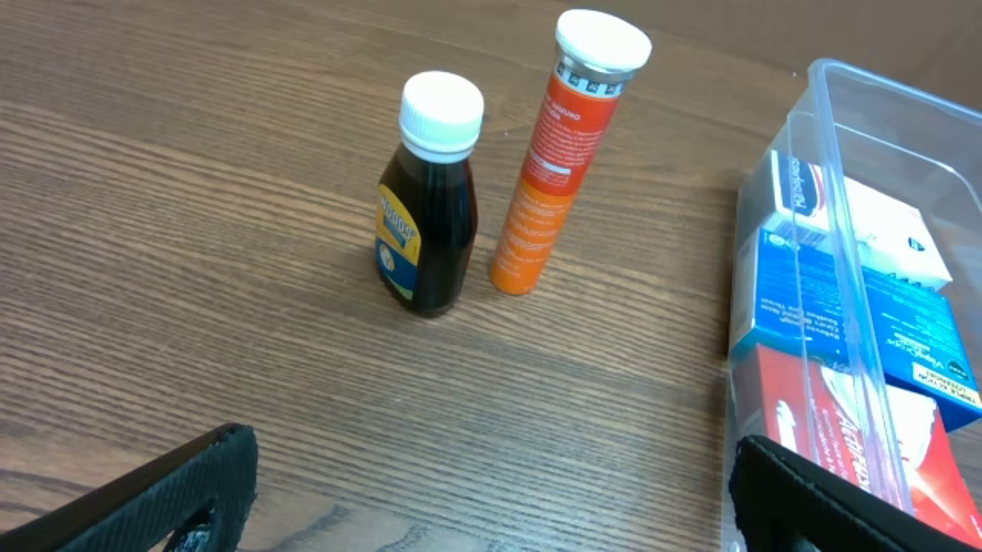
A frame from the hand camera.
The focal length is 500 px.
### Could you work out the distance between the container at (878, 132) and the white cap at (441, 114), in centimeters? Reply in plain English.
Measured point to point, the container at (878, 132) and the white cap at (441, 114) are 31.3 centimeters apart.

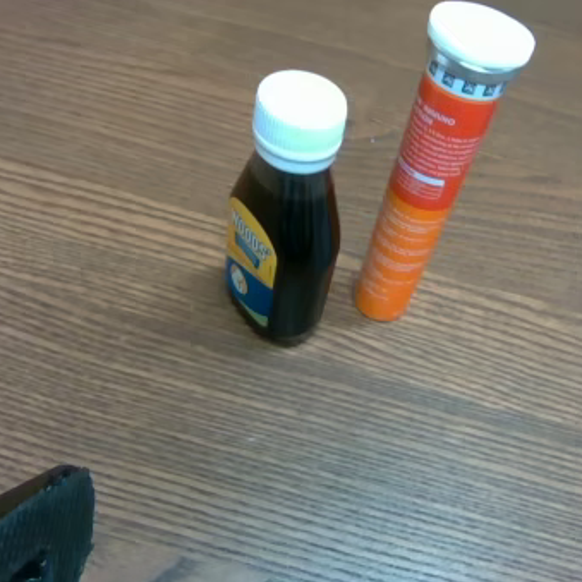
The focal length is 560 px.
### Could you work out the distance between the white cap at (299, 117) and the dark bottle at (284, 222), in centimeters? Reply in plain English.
Measured point to point, the white cap at (299, 117) and the dark bottle at (284, 222) are 4.0 centimeters apart.

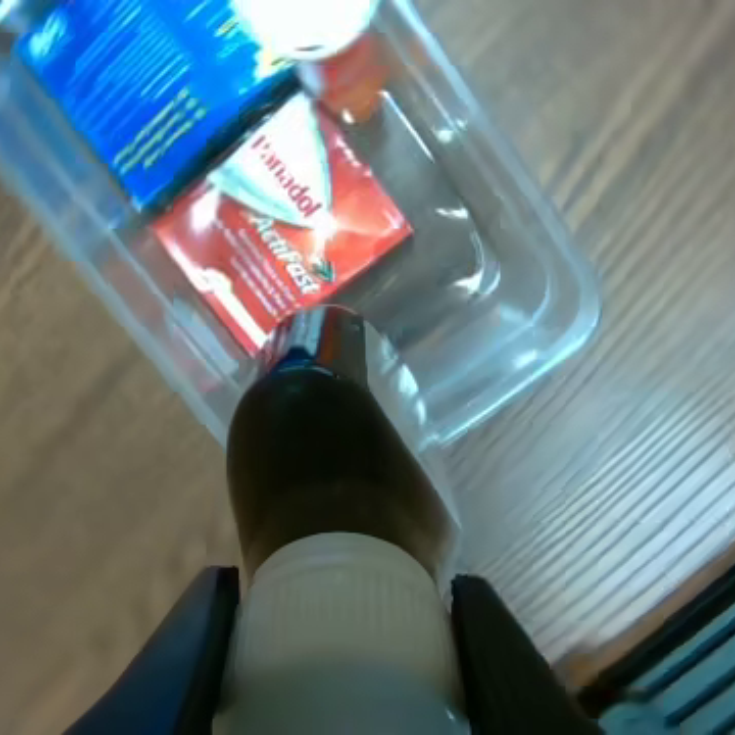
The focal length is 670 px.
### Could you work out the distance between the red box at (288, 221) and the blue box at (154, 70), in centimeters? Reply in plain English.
Measured point to point, the red box at (288, 221) and the blue box at (154, 70) are 7.9 centimeters apart.

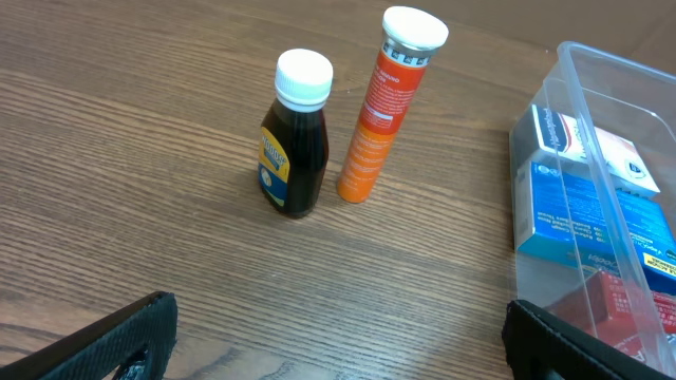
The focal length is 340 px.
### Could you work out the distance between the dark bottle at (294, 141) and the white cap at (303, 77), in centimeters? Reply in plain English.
Measured point to point, the dark bottle at (294, 141) and the white cap at (303, 77) are 4.0 centimeters apart.

